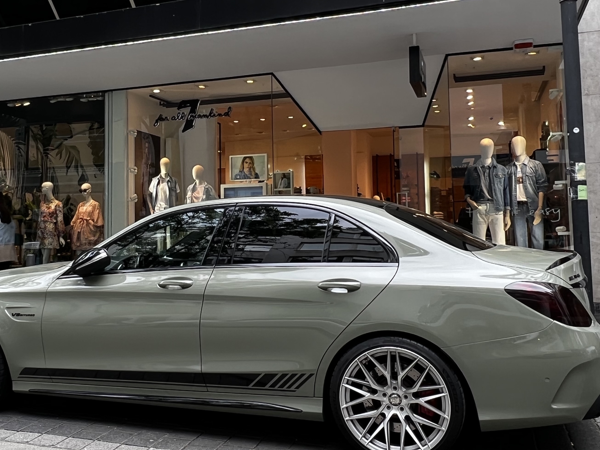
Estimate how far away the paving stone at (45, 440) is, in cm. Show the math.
Opposite edges: (30, 442), (65, 436)
True span: about 24.5 cm
Span in the image = sqrt((65 - 30)^2 + (442 - 436)^2) = 36 px
Focal length: about 680 px
Depth = focal length * true span / span in the image = 680 * 24.5 / 36 = 462.8 cm
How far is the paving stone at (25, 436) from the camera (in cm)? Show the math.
Opposite edges: (4, 439), (40, 433)
True span: about 25.0 cm
Span in the image = sqrt((40 - 4)^2 + (439 - 433)^2) = 36 px
Depth = focal length * true span / span in the image = 680 * 25.0 / 36 = 472.2 cm
